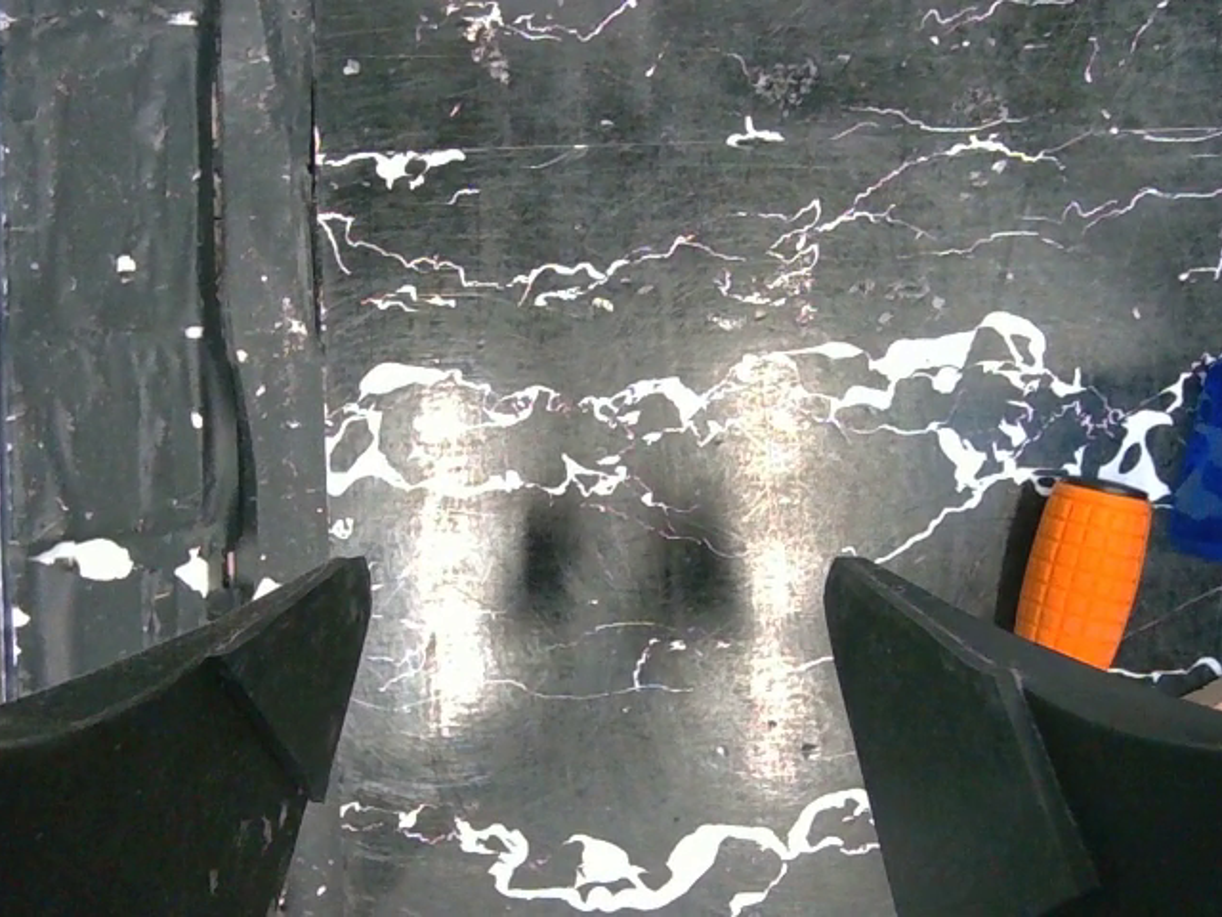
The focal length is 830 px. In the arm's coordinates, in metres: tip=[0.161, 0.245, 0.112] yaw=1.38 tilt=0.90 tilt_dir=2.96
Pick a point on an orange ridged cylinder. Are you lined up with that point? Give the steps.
Orange ridged cylinder: pixel (1085, 564)
Going straight down, the gripper lands at: (600, 540)
Offset right in the image ≈ 0.131 m
Offset up in the image ≈ -0.006 m
Image right, in the arm's axes = (cos(yaw), sin(yaw)) = (cos(1.38), sin(1.38)) = (0.190, 0.982)
Image up, in the arm's axes = (-sin(yaw), cos(yaw)) = (-0.982, 0.190)
Move = offset right × image right + offset up × image up = 0.131 × (0.190, 0.982) + (-0.006) × (-0.982, 0.190) = (0.031, 0.128) m
New position = tip + move = (0.161, 0.245) + (0.031, 0.128) = (0.192, 0.373) m
Length of the move = √(0.031² + 0.128²) = 0.132 m
Lined up (within 0.02 m)? 0.132 ≥ 0.02, so no
